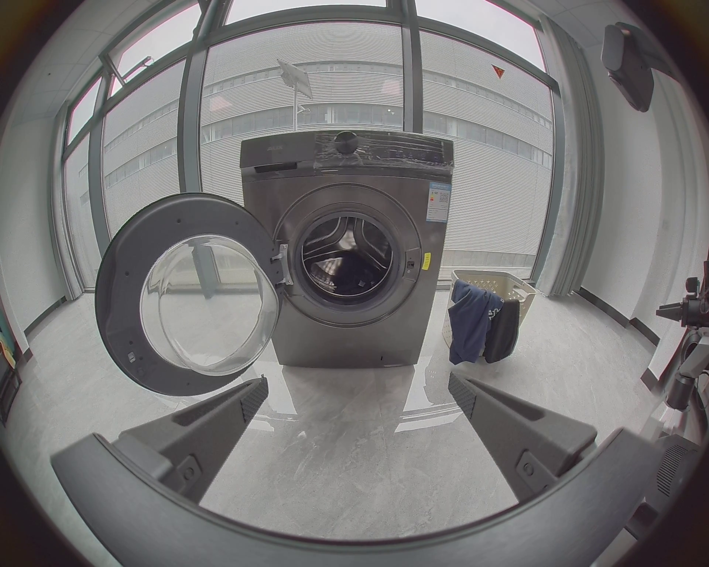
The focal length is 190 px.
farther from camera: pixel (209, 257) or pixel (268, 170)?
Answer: Pixel (268, 170).
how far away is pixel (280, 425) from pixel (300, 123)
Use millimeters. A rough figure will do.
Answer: Approximately 1515 mm.
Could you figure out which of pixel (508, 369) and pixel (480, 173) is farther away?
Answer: Pixel (480, 173).
